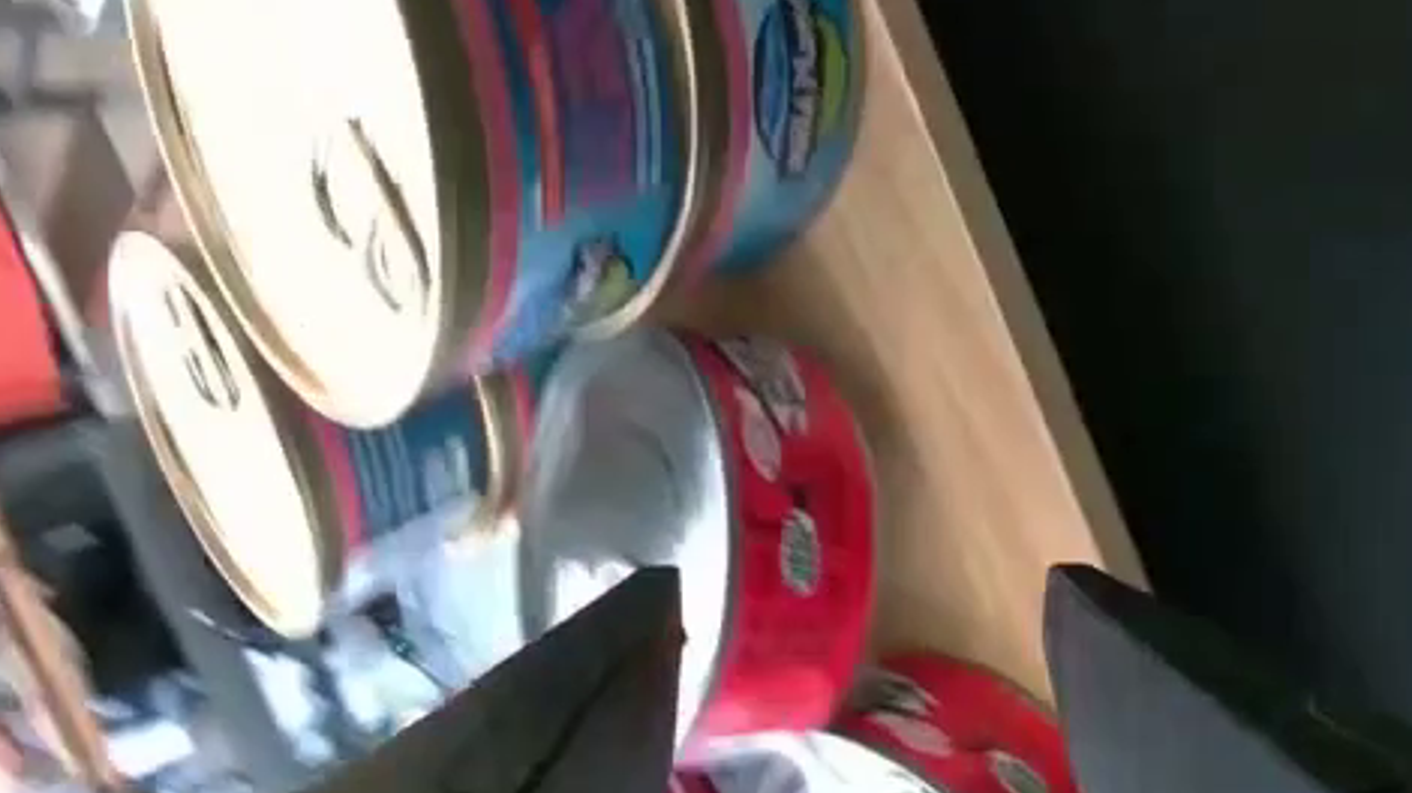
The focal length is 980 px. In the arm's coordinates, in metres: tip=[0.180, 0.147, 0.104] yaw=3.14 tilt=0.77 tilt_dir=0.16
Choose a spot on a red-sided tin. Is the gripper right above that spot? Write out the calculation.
Red-sided tin: pixel (734, 545)
Where the gripper would land: (1263, 350)
Gap right in the picture ≈ -0.044 m
Gap up in the picture ≈ -0.019 m
Picture right, in the arm's axes = (cos(yaw), sin(yaw)) = (cos(3.14), sin(3.14)) = (-1.000, 0.002)
Picture up, in the arm's axes = (-sin(yaw), cos(yaw)) = (-0.002, -1.000)
Move = gap right × picture right + gap up × picture up = -0.044 × (-1.000, 0.002) + (-0.019) × (-0.002, -1.000) = (0.044, 0.019) m
New position = tip + move = (0.180, 0.147) + (0.044, 0.019) = (0.224, 0.166) m
Length of the move = √(0.044² + 0.019²) = 0.048 m
Lined up (within 0.02 m)? 0.048 ≥ 0.02, so no
